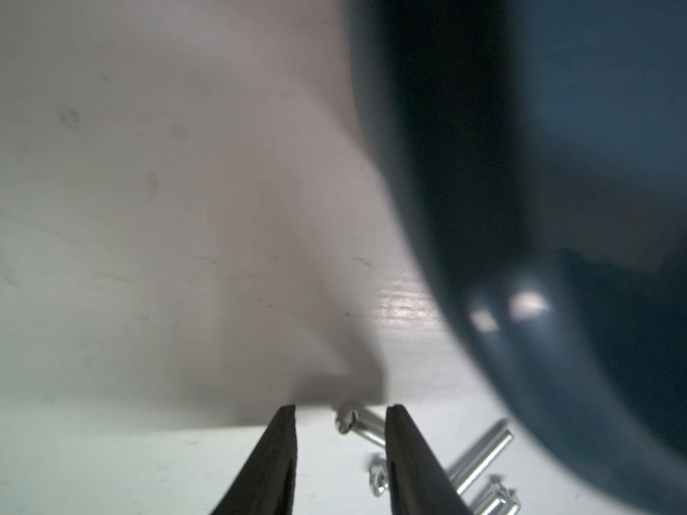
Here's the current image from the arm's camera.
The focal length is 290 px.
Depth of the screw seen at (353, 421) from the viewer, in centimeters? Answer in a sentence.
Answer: The camera sees the screw seen at (353, 421) at a depth of 10.1 cm.
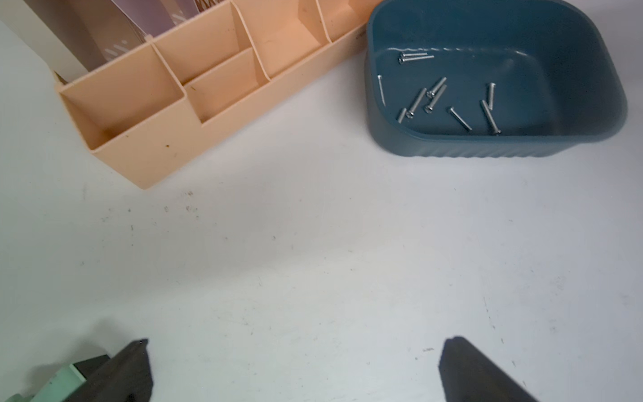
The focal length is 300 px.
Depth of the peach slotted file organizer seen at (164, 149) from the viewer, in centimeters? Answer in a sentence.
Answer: The camera sees the peach slotted file organizer seen at (164, 149) at a depth of 26.3 cm.
